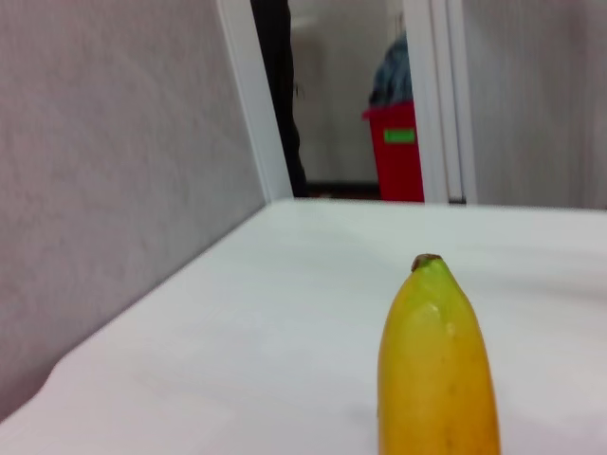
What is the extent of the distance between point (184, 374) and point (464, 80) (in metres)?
1.039

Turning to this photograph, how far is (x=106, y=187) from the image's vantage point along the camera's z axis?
58.4cm

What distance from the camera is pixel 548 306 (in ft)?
1.513

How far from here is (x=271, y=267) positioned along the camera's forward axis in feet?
2.045

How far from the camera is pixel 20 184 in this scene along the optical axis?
508mm

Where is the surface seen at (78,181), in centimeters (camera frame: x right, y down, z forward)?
(-20.9, -4.7, 55.6)

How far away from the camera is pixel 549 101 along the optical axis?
150.1 cm

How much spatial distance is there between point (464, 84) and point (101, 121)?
940mm

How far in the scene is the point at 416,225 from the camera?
641 mm

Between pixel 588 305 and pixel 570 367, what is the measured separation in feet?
0.254

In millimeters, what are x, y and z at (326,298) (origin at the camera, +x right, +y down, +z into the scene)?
(28, 64, 542)

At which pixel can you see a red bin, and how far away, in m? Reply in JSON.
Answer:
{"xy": [396, 151], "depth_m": 1.619}

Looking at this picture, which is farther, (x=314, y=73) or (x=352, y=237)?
(x=314, y=73)

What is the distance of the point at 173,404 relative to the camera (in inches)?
17.70

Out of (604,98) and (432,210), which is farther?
(604,98)

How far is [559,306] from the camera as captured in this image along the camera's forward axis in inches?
18.04

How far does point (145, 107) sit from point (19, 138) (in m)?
0.151

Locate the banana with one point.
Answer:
(437, 366)

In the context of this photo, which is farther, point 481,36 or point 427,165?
point 427,165
